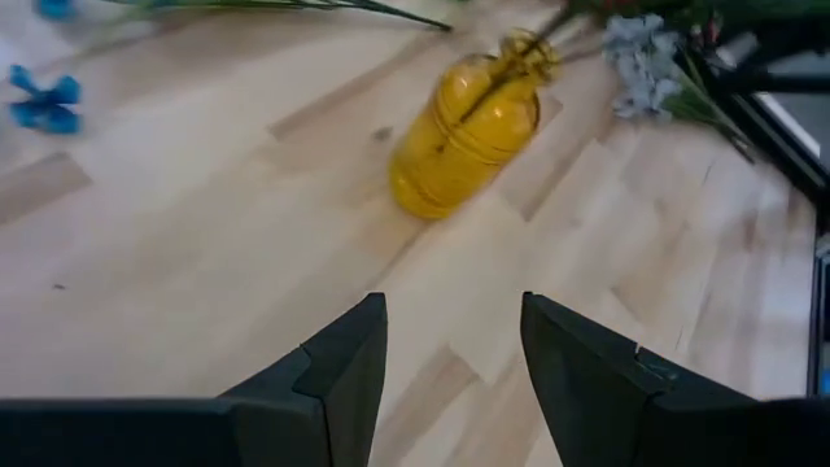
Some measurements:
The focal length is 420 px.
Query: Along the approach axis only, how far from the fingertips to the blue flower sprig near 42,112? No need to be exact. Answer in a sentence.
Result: To be level with the blue flower sprig near 42,112, the gripper must still advance 128 millimeters.
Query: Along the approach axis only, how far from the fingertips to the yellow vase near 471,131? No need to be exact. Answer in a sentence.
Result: To be level with the yellow vase near 471,131, the gripper must still advance 137 millimeters.
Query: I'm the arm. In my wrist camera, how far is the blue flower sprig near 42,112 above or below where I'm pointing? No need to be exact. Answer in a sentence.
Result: To line the gripper up with the blue flower sprig near 42,112 in its own frame, it must move 43 millimeters up.
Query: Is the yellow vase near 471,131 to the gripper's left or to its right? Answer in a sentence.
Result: To center on the yellow vase near 471,131, the arm must translate right.
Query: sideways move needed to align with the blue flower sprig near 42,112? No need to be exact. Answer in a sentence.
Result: The lateral shift required before the jaws line up with the blue flower sprig near 42,112 is 206 millimeters to the left.
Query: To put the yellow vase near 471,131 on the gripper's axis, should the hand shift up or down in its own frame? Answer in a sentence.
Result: For pointing at the yellow vase near 471,131, the required vertical shift in the end effector's frame is up.
